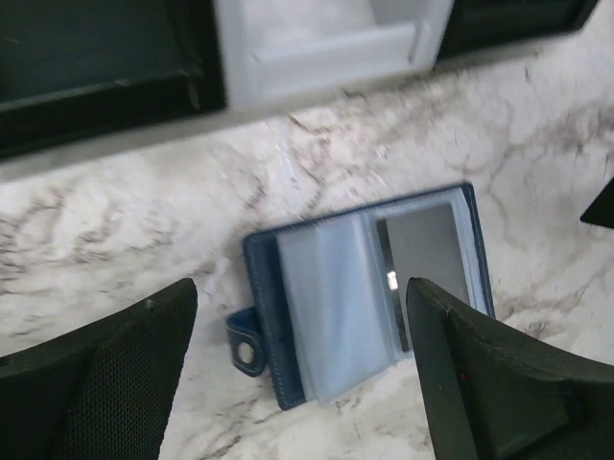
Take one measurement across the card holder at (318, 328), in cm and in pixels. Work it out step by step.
Real span ≈ 9.7 cm
Edges: (337, 213), (377, 373)
Span in the image = √((377 - 337)² + (373 - 213)²) = 165 px
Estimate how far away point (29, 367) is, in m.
0.07
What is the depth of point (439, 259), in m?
0.26
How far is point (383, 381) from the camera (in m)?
0.27
